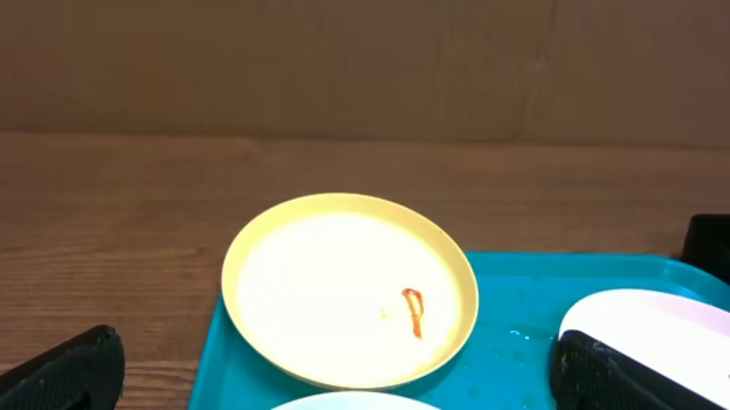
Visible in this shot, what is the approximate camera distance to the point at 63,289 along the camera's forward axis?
1.077 ft

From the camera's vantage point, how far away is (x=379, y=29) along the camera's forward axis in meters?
0.544

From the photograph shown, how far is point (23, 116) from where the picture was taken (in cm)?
55.4

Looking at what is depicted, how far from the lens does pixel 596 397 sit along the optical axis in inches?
3.29

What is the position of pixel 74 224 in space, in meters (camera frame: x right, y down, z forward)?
(-0.272, 0.019, 0.397)

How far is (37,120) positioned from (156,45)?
203 mm

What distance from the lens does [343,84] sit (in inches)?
22.73

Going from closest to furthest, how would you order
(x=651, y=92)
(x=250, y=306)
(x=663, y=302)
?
(x=250, y=306), (x=663, y=302), (x=651, y=92)

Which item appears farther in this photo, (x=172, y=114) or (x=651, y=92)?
(x=651, y=92)

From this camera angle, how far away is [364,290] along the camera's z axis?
1.132 ft

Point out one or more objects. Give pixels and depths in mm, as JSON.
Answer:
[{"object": "yellow-green plate", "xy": [350, 291], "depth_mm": 343}]

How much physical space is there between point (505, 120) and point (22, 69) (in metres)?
0.642

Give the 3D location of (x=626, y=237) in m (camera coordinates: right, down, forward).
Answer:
(0.264, 0.032, 0.464)

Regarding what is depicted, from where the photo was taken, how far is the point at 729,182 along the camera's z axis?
0.602 metres

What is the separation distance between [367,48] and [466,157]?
194 millimetres

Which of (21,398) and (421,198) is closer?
(21,398)

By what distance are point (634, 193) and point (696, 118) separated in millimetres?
243

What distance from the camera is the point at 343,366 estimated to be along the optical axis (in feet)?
0.943
